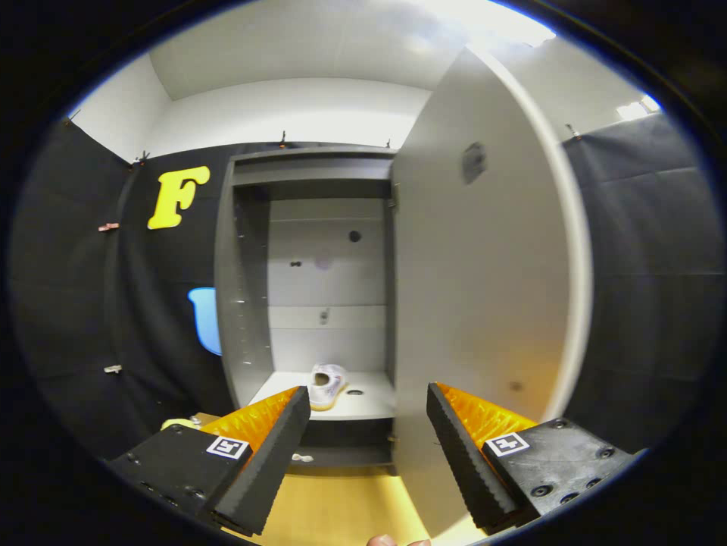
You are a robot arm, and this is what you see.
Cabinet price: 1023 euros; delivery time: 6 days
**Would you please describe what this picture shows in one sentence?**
A wide-angle view from a gripper with two black jaws shows a tall grey cabinet with its door open and a light-coloured shoe inside, set against black curtains.

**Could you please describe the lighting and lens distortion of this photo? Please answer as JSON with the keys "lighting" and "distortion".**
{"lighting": "bright indoor light from overhead", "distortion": "strong fisheye curvature with dark edges"}

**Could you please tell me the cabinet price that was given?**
The cabinet price is 1023 euros.

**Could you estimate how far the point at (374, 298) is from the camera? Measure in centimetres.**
It's 75 cm away.

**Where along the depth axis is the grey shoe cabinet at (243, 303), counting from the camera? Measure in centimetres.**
The camera is 52 cm from the grey shoe cabinet at (243, 303).

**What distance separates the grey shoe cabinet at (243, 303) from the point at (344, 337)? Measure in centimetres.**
Close to 34 cm.

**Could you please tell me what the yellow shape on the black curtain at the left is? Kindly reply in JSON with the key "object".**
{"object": "letter F"}

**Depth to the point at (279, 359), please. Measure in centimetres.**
About 71 cm from the camera.

